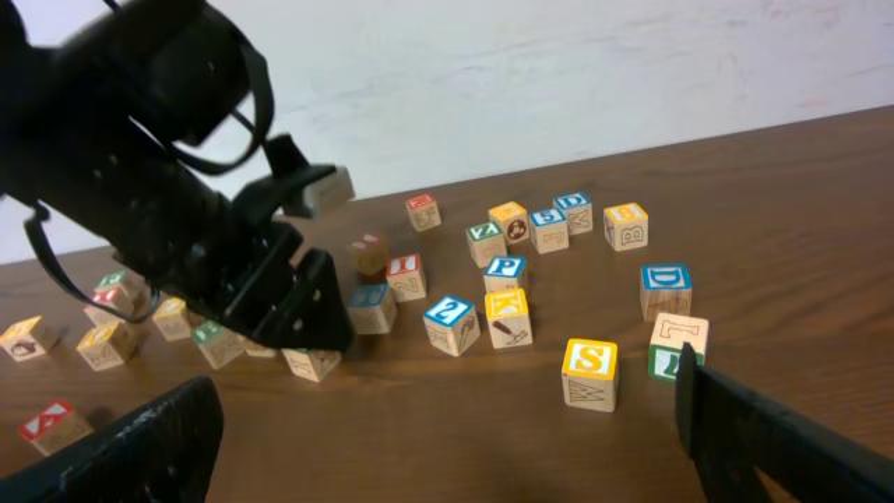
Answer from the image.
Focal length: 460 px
If you swept your gaze across the photo from one side edge to the other, which edge, left or right, should you start from to reach the cube at x=678, y=329 as early as possible?
Answer: Right.
If only the right half of the picture were kept, would the block at x=591, y=355 be cropped out?
Answer: No.
